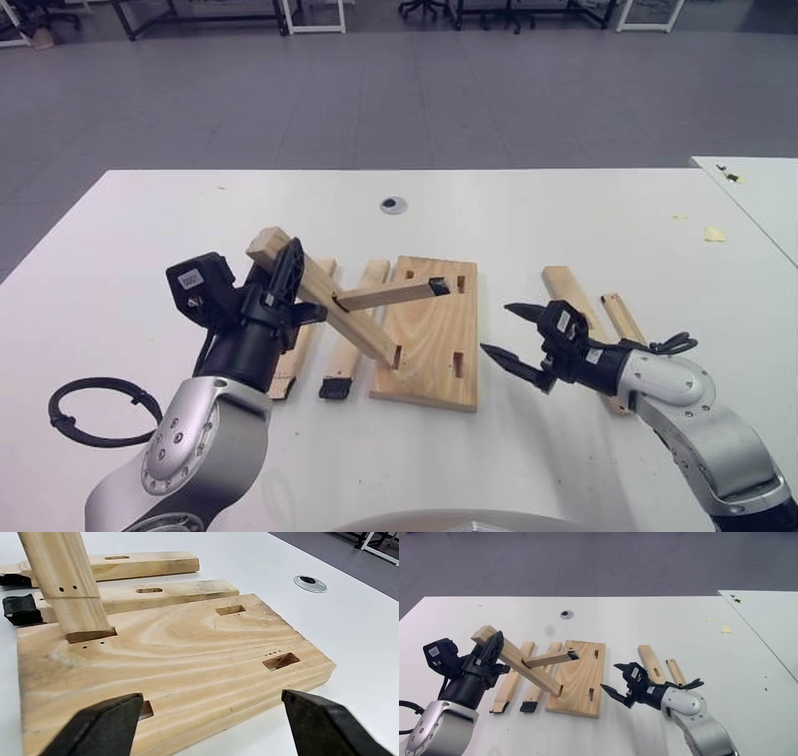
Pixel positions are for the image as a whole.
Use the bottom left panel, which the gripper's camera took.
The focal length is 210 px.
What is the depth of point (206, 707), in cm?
14.3
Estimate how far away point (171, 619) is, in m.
0.202
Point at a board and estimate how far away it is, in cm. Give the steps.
Position in the image: (187, 657)
Endpoints: (21, 710), (332, 662)
Apparent span = √((332 - 21)² + (710 - 662)²) = 315 px
True span ≈ 23.5 cm
Depth = focal length · true span / apparent span = 210 · 23.5 / 315 = 15.7 cm
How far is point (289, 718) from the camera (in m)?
0.095
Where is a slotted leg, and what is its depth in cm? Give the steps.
Position in the image: (58, 567)
Endpoints: (32, 571), (86, 552)
Apparent span = √((86 - 32)² + (571 - 552)²) = 57 px
True span ≈ 3.5 cm
Depth = focal length · true span / apparent span = 210 · 3.5 / 57 = 12.9 cm
